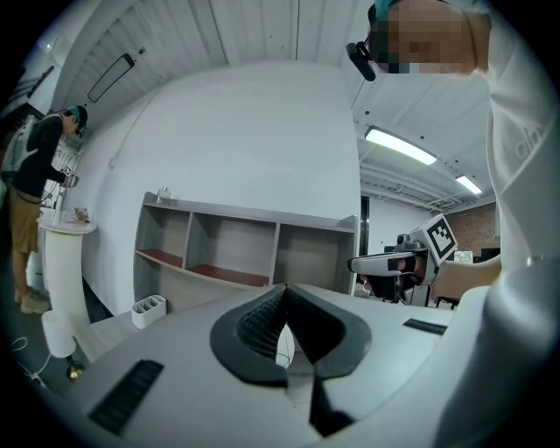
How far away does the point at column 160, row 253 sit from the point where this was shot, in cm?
46.0 cm

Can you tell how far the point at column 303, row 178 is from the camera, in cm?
55.2 cm

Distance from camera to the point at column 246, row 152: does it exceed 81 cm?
no

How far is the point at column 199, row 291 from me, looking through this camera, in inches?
18.7 in

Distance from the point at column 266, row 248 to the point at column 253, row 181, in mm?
292 mm

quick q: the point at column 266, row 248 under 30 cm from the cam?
no

